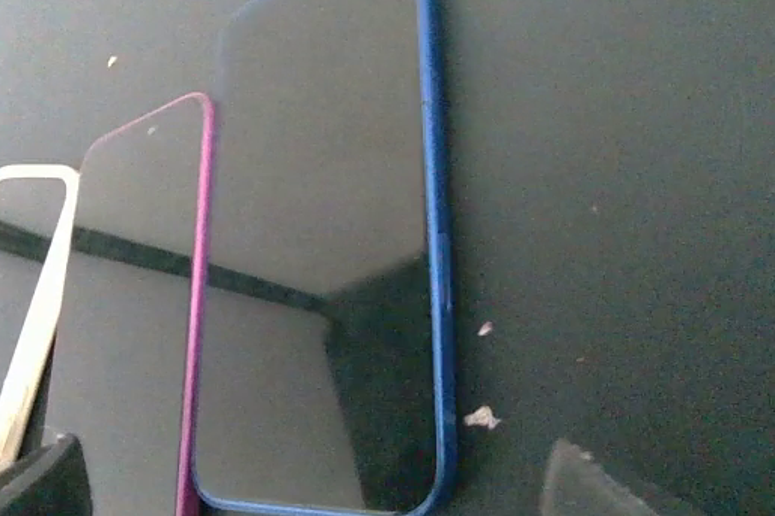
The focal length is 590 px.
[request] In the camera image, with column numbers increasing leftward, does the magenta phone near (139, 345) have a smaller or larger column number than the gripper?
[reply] larger
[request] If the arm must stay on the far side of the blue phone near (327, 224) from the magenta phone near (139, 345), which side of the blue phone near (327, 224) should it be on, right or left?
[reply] right
